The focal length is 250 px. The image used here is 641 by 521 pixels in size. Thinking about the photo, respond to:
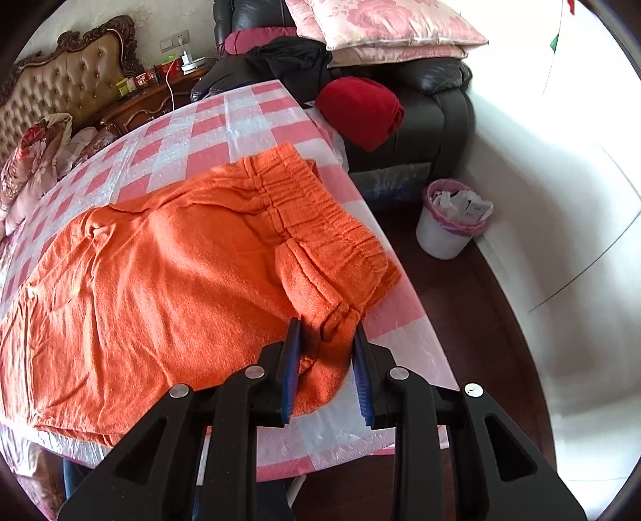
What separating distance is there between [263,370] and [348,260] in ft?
0.24

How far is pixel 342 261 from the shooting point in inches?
5.01

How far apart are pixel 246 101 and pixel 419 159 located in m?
0.57

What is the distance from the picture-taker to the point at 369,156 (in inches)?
25.65

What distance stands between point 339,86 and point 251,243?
1.709ft

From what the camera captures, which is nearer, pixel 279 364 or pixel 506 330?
pixel 279 364

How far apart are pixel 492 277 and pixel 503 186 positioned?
1.197ft

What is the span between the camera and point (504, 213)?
0.66 m

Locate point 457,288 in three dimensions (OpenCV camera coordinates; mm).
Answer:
(496, 82, 807)

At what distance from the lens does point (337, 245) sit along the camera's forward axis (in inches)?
5.28

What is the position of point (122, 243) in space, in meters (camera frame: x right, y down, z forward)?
(-0.170, -0.019, 0.159)

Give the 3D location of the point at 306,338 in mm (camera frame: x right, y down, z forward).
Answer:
(-7, 33, 111)

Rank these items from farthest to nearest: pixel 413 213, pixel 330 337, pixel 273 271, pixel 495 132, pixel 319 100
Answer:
pixel 413 213, pixel 495 132, pixel 319 100, pixel 273 271, pixel 330 337

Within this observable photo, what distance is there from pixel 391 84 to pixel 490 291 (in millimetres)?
832

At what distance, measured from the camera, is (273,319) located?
0.12m

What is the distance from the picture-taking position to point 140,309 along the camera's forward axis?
0.423 ft

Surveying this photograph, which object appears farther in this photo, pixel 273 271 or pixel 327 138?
pixel 327 138

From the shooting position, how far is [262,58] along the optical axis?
0.52 m

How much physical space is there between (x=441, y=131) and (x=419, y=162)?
0.431 feet

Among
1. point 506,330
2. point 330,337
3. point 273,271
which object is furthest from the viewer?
point 506,330

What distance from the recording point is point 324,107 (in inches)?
19.69

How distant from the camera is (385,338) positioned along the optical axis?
0.483 feet

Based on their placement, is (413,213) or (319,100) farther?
(413,213)
